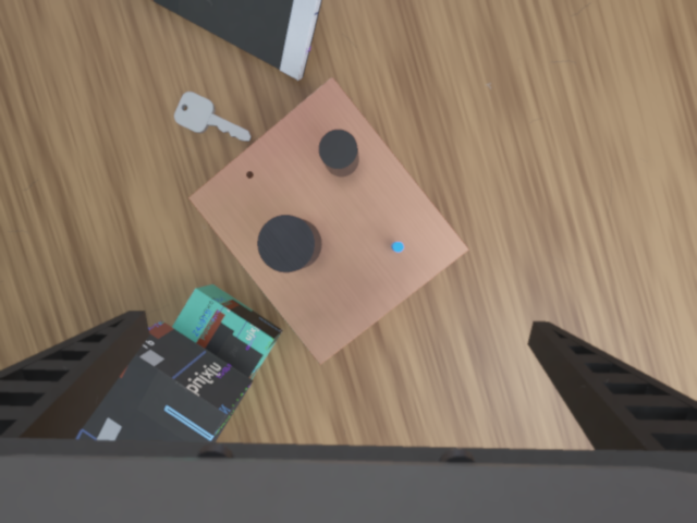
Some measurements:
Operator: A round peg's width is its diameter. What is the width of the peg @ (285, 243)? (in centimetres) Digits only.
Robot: 2.7
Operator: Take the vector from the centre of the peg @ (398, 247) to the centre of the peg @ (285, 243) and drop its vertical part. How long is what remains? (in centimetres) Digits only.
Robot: 5.2
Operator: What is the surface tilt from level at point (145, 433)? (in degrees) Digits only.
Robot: 10
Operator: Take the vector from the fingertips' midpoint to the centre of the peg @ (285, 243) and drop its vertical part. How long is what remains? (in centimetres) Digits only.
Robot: 3.8
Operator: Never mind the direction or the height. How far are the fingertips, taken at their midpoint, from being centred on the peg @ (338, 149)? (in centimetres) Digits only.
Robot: 6.7
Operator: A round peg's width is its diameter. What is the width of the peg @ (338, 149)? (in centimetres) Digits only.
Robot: 1.8
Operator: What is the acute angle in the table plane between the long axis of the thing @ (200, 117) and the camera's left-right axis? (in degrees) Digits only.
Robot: 26
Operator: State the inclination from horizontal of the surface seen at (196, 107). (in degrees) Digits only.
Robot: 0
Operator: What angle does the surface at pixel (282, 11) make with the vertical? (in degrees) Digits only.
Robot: 48
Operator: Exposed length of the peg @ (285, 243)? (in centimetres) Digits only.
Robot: 2.7
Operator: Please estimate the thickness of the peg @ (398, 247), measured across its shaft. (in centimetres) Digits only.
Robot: 0.5
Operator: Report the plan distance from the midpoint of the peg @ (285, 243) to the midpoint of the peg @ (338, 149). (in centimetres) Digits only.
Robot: 5.0
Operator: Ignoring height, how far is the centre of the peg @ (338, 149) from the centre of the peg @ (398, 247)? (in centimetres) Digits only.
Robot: 5.3
